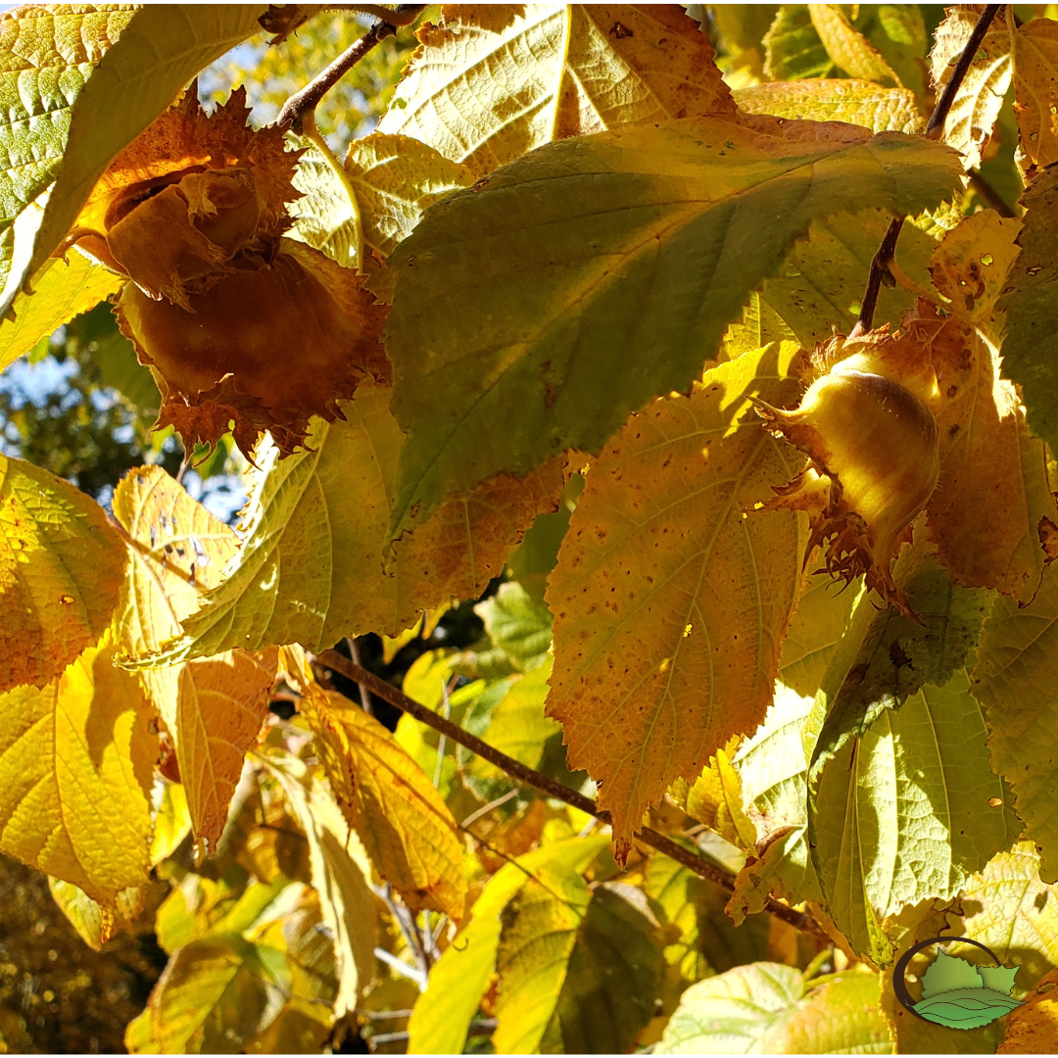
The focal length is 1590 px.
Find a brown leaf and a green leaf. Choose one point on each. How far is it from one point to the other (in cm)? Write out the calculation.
Brown leaf: at (674, 589), depth: about 23.2 cm
Green leaf: at (610, 292), depth: about 19.8 cm
Gap in the image plane: about 4.0 cm
Depth gap = 23.2 - 19.8 = 3.4 cm
Total distance = sqrt(gap in the image plane^2 + depth gap^2) = sqrt(4.0^2 + 3.4^2) = 5.2 cm
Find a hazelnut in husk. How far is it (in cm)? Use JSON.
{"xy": [229, 280], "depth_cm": 21.9}
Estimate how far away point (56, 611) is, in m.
0.28
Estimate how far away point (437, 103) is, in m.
0.27
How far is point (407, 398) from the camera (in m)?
0.19
